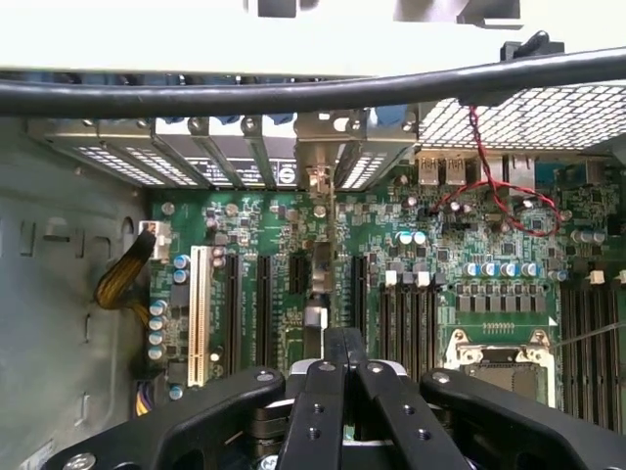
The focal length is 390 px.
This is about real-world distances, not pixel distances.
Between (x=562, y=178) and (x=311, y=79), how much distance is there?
23.1 cm

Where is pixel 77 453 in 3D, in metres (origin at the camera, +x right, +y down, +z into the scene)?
(-0.045, 0.041, 0.073)

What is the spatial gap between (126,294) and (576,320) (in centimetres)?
29.0

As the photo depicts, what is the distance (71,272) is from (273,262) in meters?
0.11

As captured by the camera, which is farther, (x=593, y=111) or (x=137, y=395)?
(x=137, y=395)

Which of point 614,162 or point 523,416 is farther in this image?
point 614,162

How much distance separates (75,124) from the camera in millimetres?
144

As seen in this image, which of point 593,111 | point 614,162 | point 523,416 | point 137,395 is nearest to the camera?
point 523,416

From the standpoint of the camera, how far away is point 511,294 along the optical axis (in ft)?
0.84

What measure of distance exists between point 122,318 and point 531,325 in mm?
263

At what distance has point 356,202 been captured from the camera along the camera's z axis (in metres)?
0.26

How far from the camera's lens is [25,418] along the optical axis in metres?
0.15

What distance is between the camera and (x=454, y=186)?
257 mm

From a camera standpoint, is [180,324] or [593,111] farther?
[180,324]

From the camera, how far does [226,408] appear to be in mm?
93

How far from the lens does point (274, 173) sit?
21.6 cm

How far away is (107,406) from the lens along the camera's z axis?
8.35 inches

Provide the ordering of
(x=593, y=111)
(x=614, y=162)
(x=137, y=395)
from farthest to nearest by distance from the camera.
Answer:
(x=614, y=162) > (x=137, y=395) > (x=593, y=111)

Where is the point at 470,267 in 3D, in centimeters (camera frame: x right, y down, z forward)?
(10.3, 1.8, 25.0)

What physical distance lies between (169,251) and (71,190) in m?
0.08

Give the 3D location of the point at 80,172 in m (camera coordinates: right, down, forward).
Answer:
(-0.111, -0.032, 0.182)

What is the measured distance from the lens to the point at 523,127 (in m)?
0.19

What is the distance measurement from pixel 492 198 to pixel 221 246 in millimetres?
185
